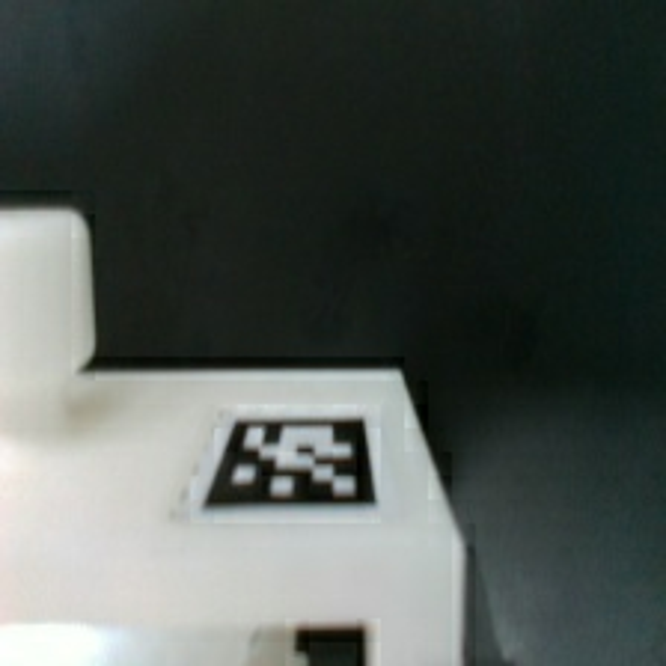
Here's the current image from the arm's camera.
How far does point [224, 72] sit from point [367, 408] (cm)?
Approximately 4.1cm.
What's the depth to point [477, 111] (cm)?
8.2cm or so.
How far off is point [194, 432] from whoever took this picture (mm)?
Approximately 71mm.
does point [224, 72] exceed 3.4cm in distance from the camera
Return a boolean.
True
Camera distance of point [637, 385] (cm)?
It's roughly 8.7cm from the lens.
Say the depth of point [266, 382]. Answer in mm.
Its depth is about 86mm.
